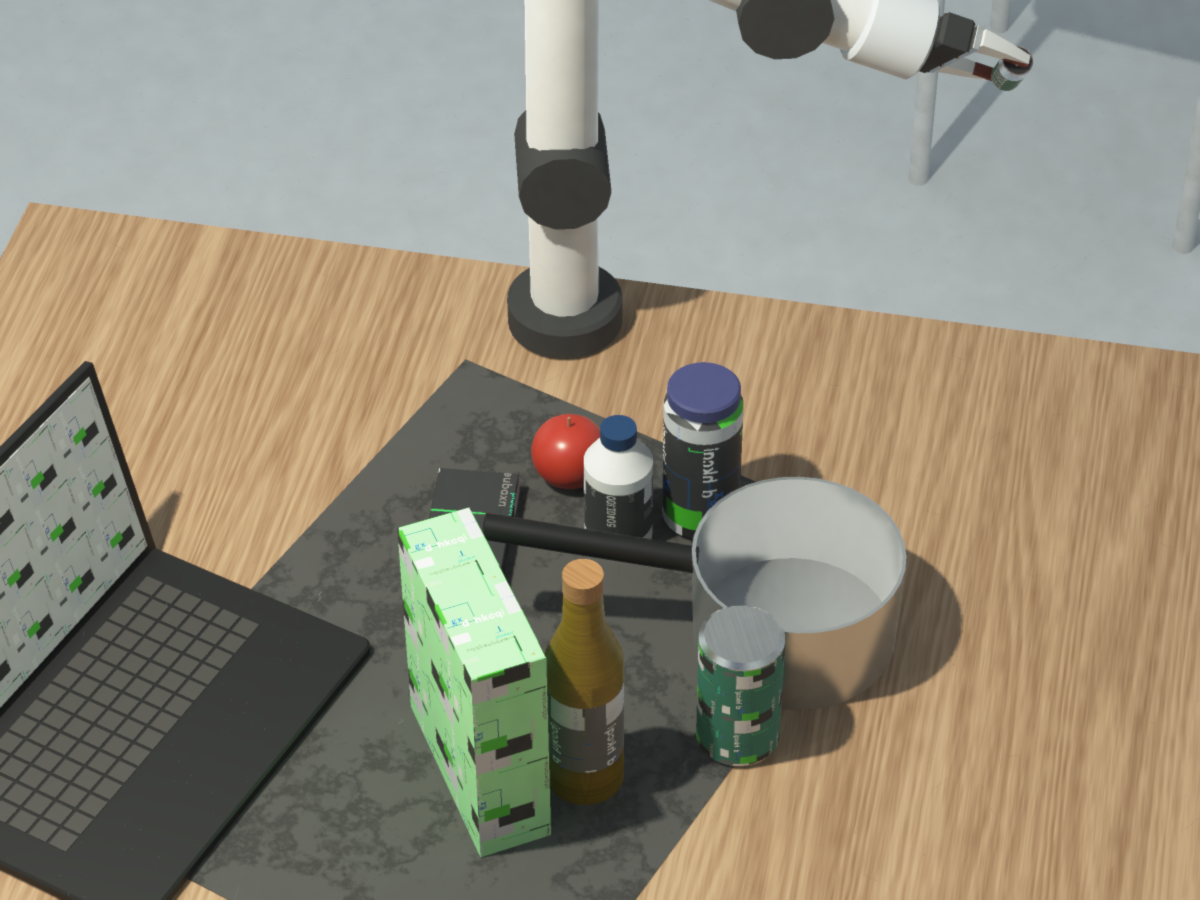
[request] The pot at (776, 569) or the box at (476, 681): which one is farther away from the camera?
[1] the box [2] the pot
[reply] [2] the pot
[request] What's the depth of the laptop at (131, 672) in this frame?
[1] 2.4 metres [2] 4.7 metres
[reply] [1] 2.4 metres
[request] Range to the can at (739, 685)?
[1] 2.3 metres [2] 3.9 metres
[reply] [1] 2.3 metres
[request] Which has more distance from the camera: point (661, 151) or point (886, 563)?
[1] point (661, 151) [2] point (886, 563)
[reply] [1] point (661, 151)
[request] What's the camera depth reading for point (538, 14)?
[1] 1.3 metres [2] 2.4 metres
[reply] [2] 2.4 metres
